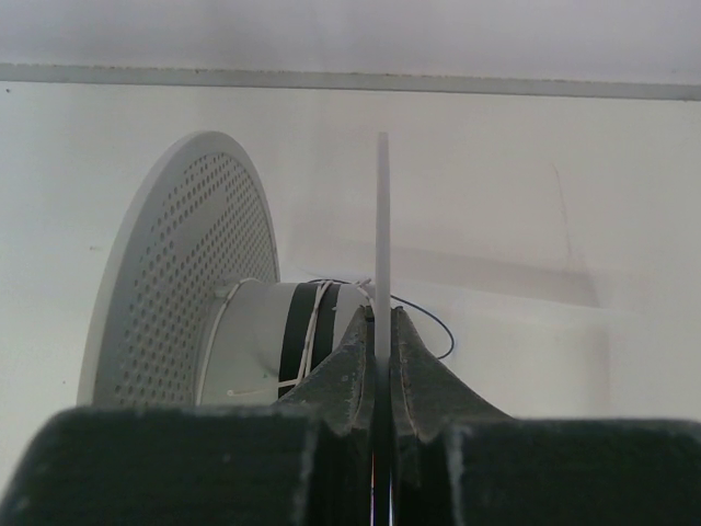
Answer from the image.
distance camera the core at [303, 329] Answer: roughly 0.164 m
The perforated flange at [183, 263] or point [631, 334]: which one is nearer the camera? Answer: the perforated flange at [183, 263]
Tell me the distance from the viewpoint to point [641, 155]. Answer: roughly 0.463 m
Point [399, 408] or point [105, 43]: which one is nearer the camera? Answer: point [399, 408]
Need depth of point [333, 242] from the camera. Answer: roughly 0.431 m
